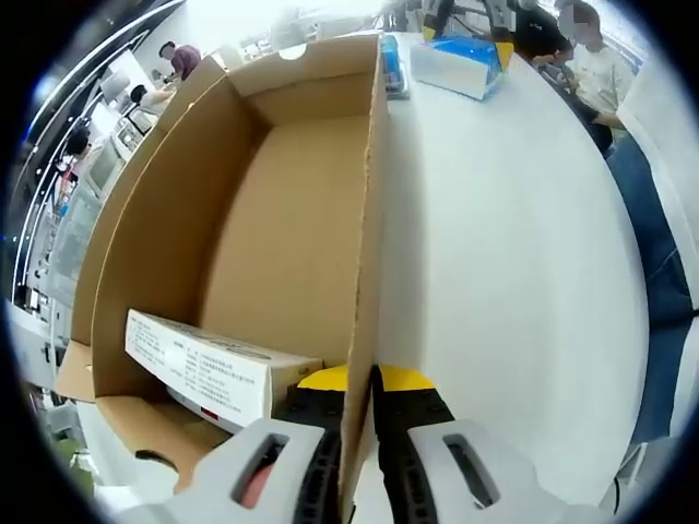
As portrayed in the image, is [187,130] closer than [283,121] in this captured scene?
Yes

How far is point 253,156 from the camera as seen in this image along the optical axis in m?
0.196

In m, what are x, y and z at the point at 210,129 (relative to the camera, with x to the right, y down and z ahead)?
(-0.128, -0.115, 0.137)

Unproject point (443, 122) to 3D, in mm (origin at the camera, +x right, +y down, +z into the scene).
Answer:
(81, -142, 186)

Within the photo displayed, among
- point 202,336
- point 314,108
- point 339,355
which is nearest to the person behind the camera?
point 202,336

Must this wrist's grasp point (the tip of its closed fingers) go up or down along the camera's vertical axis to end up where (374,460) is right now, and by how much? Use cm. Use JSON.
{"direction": "down", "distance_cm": 6.8}

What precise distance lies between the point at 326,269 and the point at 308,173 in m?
0.088

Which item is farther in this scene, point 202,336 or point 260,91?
point 260,91

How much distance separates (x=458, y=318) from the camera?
12.6 centimetres

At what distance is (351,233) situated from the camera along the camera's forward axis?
15.2 cm

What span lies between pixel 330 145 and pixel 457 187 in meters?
0.115

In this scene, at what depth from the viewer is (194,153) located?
129 mm

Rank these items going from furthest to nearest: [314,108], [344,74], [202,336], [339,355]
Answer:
1. [314,108]
2. [344,74]
3. [339,355]
4. [202,336]

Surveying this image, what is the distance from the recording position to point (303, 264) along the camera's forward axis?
0.148 metres

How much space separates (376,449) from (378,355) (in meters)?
0.062

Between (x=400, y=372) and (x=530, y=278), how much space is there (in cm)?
10.9

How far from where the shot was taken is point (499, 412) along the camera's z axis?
10.1 cm

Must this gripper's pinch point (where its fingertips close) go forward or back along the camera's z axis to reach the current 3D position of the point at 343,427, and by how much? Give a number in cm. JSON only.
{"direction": "back", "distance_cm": 6.6}

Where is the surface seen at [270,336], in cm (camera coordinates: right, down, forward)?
(-5.9, 4.5, 13.4)

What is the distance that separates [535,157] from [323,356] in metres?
0.253

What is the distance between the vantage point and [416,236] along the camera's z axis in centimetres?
14.8

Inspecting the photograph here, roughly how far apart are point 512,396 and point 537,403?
24mm

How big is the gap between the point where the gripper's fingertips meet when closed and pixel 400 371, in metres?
0.034

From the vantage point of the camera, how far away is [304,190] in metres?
0.170

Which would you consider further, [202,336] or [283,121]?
[283,121]

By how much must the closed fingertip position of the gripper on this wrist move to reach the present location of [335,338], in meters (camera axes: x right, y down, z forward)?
(-0.013, -0.008, 0.006)

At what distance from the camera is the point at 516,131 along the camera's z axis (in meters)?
0.174
